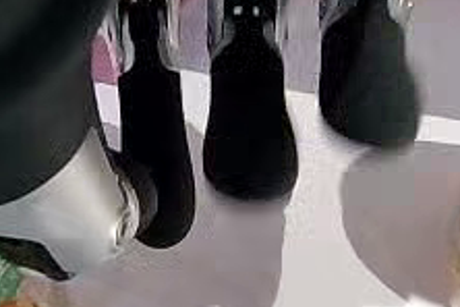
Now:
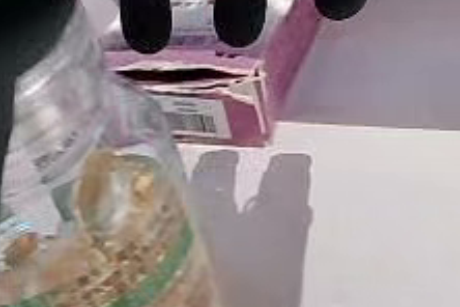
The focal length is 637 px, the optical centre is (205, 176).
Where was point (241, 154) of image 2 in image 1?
hidden
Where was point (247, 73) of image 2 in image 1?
out of view
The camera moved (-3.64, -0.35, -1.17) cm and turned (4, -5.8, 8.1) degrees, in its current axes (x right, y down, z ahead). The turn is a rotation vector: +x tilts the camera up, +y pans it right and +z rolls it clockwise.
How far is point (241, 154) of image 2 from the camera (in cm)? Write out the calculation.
Same point in image 1: hidden, so can't triangulate
Depth ≈ 23.2 cm
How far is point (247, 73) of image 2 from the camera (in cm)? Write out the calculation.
Same point in image 1: out of view, so can't triangulate
Depth ≈ 20.8 cm
